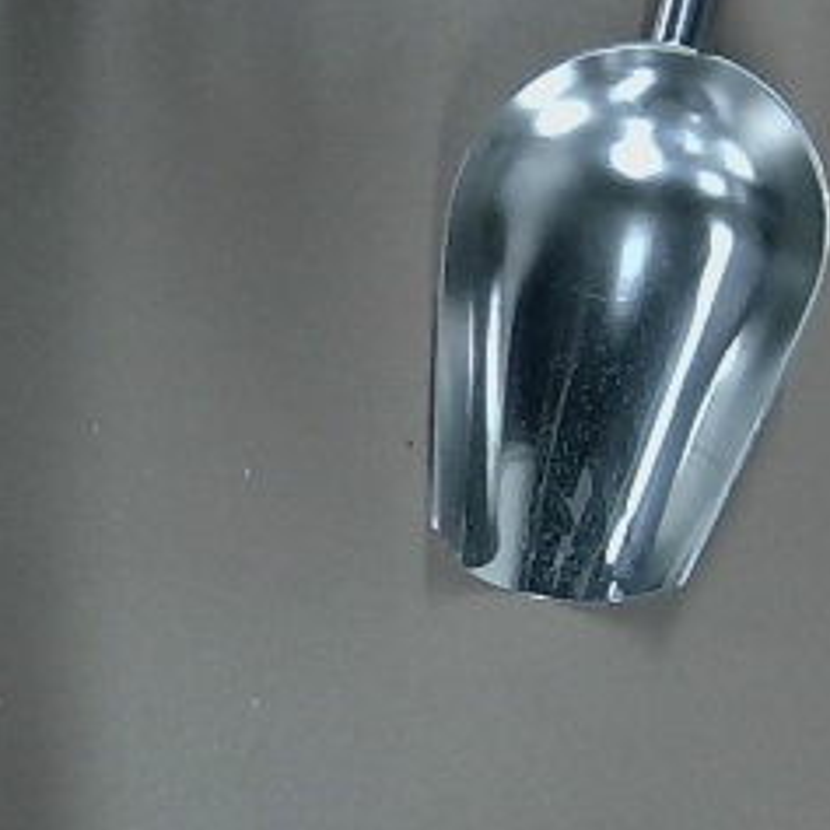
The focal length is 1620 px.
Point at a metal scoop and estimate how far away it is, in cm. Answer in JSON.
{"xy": [635, 222], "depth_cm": 42.4}
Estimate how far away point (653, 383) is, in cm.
43.2
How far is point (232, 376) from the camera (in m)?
0.452
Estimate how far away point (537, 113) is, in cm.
41.9
